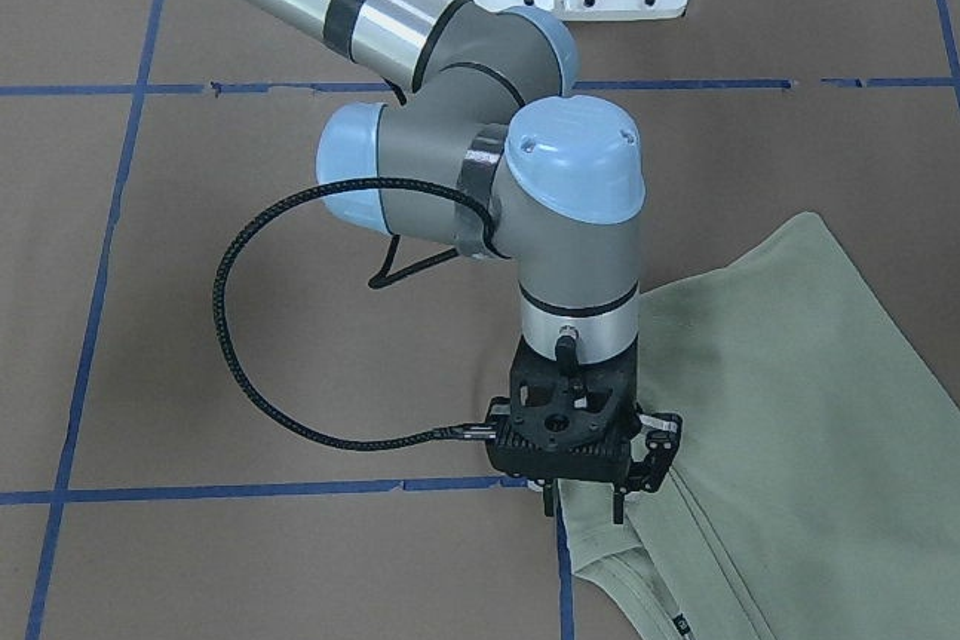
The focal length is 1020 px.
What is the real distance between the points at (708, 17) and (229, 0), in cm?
48.0
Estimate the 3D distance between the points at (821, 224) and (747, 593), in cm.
34.1
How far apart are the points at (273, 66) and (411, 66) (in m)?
0.379
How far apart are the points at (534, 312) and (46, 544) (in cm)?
46.4
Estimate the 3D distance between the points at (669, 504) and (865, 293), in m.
0.261
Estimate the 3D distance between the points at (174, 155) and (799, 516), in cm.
64.9
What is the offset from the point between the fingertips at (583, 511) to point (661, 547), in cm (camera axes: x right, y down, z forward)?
6.0, 3.1, 1.6
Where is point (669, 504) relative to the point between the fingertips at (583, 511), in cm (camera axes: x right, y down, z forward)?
6.7, -0.1, 3.1
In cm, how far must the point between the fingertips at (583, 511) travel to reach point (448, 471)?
12.4
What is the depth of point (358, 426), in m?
0.844
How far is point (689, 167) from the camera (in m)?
0.967
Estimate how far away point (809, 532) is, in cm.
80.8
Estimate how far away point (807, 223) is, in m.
0.926
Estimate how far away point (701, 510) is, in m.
0.818
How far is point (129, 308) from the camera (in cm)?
88.0
